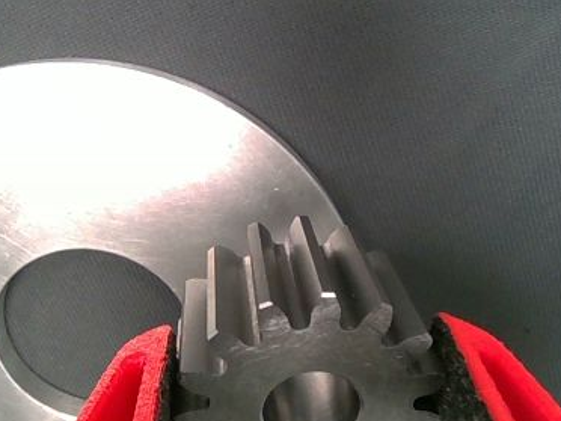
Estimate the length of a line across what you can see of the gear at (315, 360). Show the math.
Physical size ≈ 3.8 cm
Endpoints: (180, 356), (436, 364)
Size in the image = √((436 - 180)² + (364 - 356)²) = 256 px
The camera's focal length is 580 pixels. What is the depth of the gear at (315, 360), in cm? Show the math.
Distance = focal length × physical size / size in the image = 580 × 3.8 / 256 = 8.6 cm
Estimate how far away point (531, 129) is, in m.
0.131
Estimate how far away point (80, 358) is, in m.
0.154
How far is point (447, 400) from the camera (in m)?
0.085
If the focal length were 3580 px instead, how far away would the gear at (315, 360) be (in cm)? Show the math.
Distance = focal length × physical size / size in the image = 3580 × 3.8 / 256 = 53.1 cm
